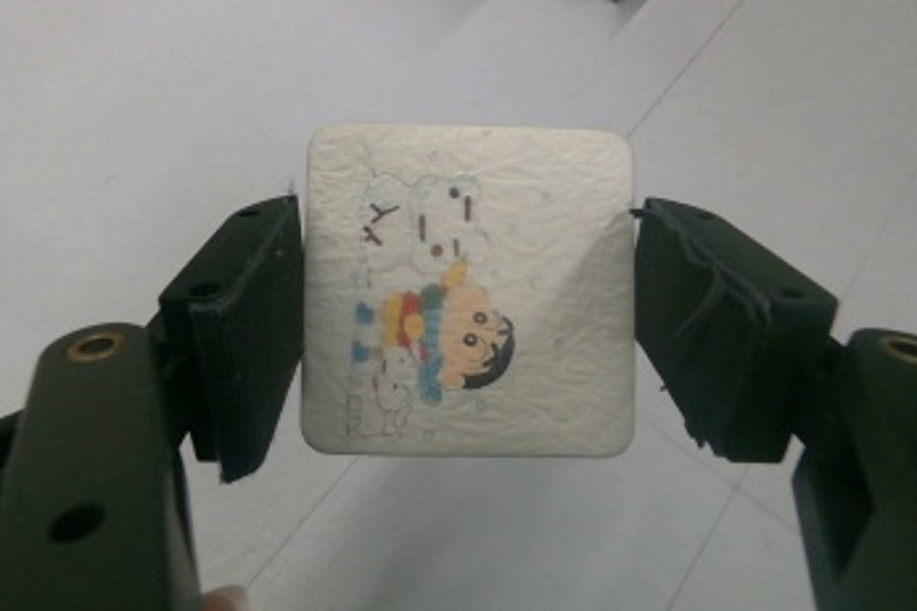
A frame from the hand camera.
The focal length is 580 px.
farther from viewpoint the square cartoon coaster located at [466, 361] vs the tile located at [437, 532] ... the tile
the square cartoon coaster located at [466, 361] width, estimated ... 6.0 centimetres
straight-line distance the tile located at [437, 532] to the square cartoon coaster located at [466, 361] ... 7.9 centimetres
